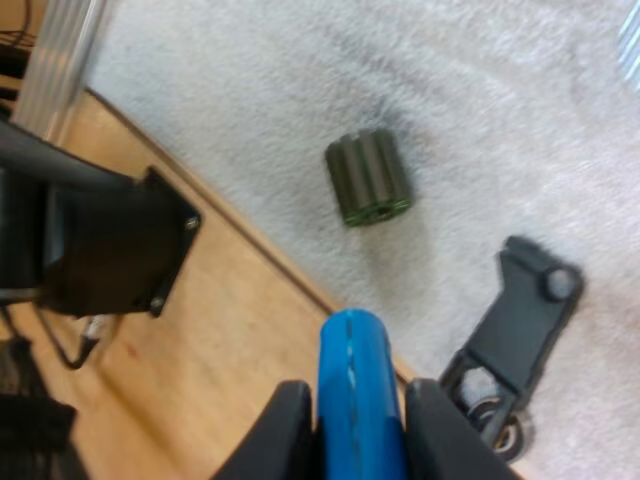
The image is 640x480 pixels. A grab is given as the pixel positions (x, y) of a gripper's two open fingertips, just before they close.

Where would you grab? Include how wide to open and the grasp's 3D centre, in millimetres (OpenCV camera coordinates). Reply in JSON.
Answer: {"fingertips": [[326, 208], [442, 160]], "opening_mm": 79, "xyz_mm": [29, -35, 333]}

